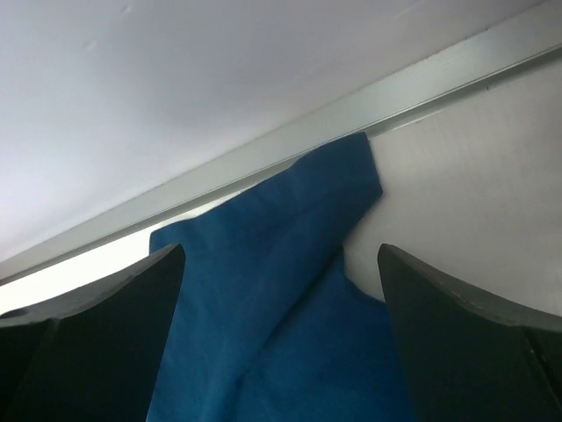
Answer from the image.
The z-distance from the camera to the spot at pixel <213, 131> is 20.2 cm.
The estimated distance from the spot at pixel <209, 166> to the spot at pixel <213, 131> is 3.5 cm.
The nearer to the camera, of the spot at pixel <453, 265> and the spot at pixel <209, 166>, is the spot at pixel <453, 265>.
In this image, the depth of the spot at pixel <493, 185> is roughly 13.2 cm.
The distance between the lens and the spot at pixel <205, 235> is 20.6 cm.
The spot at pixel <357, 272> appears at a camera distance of 16.1 cm.
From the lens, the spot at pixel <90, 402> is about 8.0 cm away.
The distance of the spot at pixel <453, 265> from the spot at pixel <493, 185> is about 3.5 cm.
